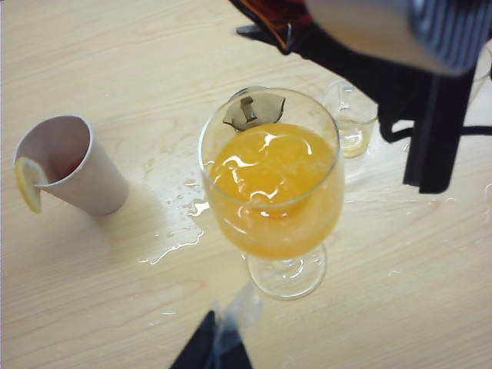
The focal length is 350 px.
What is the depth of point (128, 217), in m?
0.377
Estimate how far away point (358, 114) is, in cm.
39.9
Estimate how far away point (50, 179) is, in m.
0.341
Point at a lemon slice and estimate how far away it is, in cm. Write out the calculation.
Location: (29, 173)
Edge pixels: (23, 156), (40, 207)
Span in pixels = √((40 − 23)² + (207 − 156)²) = 54 px
Physical span ≈ 4.4 cm
Distance = focal length × physical span ÷ span in pixels = 350 × 4.4 ÷ 54 = 28.5 cm
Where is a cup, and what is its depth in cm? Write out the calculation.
Location: (84, 178)
Edge pixels: (50, 192), (99, 143)
Span in pixels = √((99 − 50)² + (192 − 143)²) = 69 px
Physical span ≈ 5.9 cm
Distance = focal length × physical span ÷ span in pixels = 350 × 5.9 ÷ 69 = 29.9 cm
